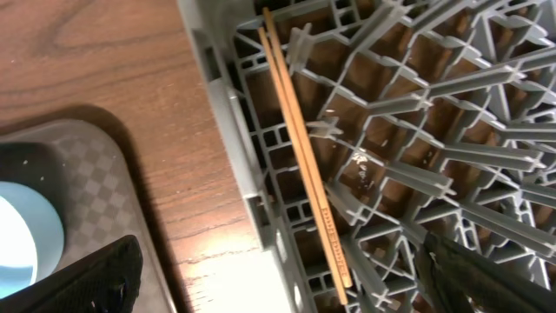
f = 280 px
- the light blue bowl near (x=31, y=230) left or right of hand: left
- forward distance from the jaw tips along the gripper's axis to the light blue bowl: 10 cm
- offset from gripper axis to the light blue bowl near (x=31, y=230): 19 cm to the left; 7 cm down
